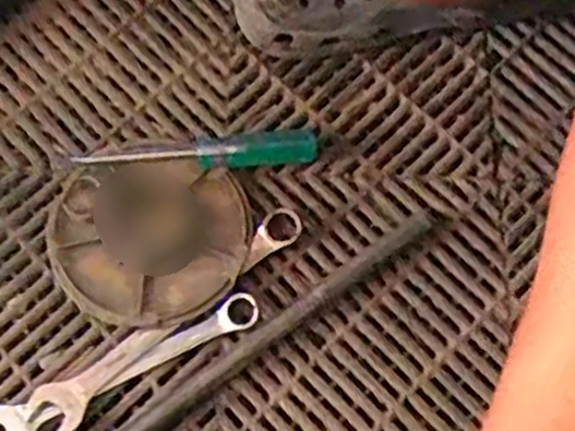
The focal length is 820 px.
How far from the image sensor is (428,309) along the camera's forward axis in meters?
0.583

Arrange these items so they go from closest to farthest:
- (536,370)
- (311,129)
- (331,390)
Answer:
(536,370), (331,390), (311,129)

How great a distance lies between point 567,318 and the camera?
329 millimetres

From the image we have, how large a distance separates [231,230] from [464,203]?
0.171 meters

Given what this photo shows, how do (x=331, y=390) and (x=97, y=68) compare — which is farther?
(x=97, y=68)

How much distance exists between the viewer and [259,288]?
1.898 ft

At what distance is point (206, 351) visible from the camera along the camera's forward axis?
0.560 meters

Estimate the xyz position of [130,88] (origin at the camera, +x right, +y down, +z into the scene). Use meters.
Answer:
(-0.120, -0.096, 0.620)

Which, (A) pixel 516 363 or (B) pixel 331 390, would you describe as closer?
(A) pixel 516 363

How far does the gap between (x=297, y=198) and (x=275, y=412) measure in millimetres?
156

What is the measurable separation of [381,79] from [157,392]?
290 mm

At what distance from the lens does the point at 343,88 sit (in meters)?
0.633

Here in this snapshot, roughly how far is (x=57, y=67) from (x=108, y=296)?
7.43 inches

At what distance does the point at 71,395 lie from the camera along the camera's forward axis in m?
0.538

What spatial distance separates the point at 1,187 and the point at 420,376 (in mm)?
332

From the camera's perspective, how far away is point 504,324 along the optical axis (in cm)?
58.3

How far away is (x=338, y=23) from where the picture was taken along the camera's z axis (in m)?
0.595

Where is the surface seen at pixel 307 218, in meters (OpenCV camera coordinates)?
(0.014, 0.003, 0.595)

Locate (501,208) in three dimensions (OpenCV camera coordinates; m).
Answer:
(0.155, -0.004, 0.603)

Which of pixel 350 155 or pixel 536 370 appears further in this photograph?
pixel 350 155

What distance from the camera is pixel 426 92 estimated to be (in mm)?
634

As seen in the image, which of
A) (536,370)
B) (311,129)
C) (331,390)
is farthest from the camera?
(311,129)

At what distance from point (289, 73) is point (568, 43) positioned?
0.212 metres
